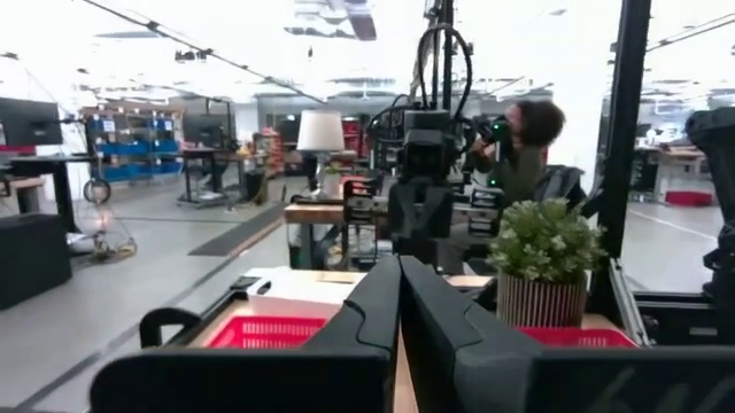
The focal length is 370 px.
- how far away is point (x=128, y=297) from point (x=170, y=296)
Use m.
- Around 0.320 meters, point to point.
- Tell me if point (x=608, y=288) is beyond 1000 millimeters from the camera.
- No.
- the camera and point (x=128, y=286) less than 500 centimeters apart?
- Yes.
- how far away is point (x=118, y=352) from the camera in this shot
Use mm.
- Estimated at 2129 millimeters.
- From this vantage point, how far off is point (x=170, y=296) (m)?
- Depth: 2.884 meters.
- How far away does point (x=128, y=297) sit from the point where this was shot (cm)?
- Around 285.6 centimeters.
